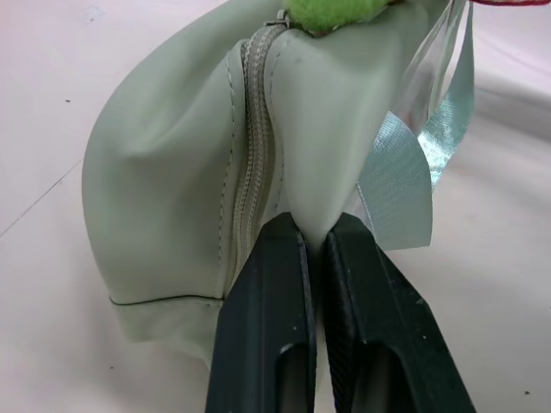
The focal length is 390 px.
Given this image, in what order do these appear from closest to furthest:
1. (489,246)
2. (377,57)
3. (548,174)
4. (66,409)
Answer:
(377,57) < (66,409) < (489,246) < (548,174)

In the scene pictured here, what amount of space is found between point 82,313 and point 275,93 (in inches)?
7.13

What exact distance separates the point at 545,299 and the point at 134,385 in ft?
0.79

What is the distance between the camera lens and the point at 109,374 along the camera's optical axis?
190mm

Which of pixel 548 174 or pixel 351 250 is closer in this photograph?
pixel 351 250

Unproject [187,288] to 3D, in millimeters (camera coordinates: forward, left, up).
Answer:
(126, 29, -27)

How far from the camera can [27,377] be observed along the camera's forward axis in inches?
7.36

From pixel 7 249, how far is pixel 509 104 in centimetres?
43.5

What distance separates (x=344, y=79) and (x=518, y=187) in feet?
0.90

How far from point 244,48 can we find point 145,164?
0.04m

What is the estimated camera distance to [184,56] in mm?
111

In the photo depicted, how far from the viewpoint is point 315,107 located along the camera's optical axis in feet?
0.27

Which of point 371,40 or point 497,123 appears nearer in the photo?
point 371,40

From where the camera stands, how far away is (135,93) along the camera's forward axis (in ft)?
0.36

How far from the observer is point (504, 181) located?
301 mm

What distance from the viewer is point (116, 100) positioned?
0.11 m

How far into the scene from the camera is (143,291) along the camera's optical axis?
12.9 cm

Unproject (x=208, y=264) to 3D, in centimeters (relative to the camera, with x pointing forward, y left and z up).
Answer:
(11.9, 2.1, -1.8)

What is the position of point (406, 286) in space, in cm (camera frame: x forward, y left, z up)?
(6.8, -2.3, -1.4)

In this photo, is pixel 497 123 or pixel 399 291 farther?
pixel 497 123

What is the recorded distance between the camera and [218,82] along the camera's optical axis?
0.09 m

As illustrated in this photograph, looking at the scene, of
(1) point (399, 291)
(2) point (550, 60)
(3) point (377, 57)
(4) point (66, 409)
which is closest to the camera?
(1) point (399, 291)
